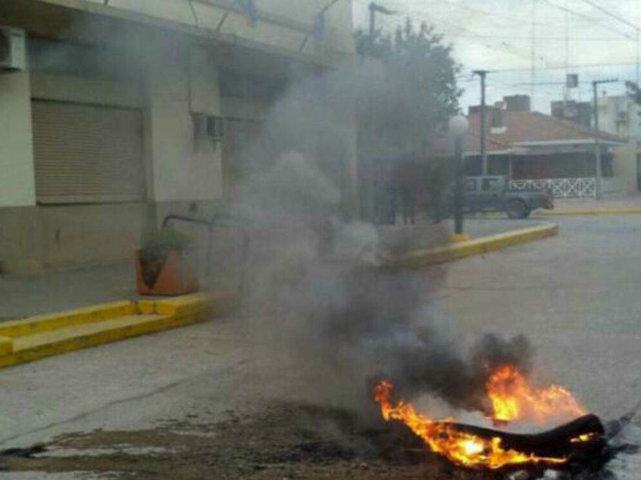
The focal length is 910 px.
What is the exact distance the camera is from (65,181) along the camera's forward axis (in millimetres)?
11380

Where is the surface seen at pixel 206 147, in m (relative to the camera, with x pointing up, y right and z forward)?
(1.22, -1.49, 12.05)

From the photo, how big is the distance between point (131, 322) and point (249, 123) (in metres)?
2.37

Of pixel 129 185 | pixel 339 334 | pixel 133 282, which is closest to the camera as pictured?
pixel 339 334

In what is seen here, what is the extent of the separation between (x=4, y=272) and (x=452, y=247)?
17.1 feet

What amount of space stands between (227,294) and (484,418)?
4.05m

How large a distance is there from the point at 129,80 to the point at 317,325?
3.97 meters

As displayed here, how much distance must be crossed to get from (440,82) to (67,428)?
9.30ft

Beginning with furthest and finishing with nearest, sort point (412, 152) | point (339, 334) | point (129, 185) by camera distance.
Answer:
point (129, 185) → point (339, 334) → point (412, 152)

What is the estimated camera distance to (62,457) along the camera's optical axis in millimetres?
4648

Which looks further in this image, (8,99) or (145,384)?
(8,99)

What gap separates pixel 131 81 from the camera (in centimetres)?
865

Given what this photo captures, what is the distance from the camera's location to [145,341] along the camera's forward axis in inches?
311

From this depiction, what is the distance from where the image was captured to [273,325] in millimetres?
6718

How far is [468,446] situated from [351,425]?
85 centimetres

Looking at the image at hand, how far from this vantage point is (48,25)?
32.7ft

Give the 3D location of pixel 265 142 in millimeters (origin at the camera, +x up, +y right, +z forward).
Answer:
(620, -347, 5829)

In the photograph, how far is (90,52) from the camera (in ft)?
29.9

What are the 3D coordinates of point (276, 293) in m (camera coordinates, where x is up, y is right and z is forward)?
(-0.37, -0.31, 6.41)

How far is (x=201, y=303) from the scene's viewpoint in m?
8.69

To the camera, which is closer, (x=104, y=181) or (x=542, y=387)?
(x=542, y=387)

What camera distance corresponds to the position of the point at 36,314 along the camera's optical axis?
812cm

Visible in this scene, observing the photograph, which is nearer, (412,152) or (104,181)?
(412,152)
